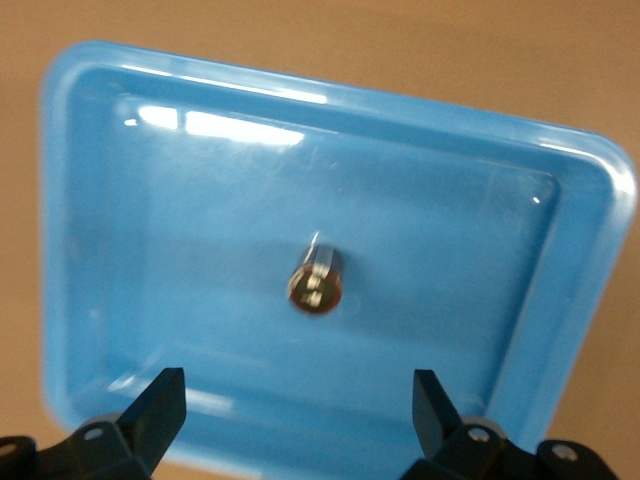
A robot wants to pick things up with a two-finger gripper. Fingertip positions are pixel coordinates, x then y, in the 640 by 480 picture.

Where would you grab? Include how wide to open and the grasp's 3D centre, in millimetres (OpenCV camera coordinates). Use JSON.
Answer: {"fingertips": [[278, 263], [359, 283]], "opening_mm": 51, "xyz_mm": [-2, 18, 236]}

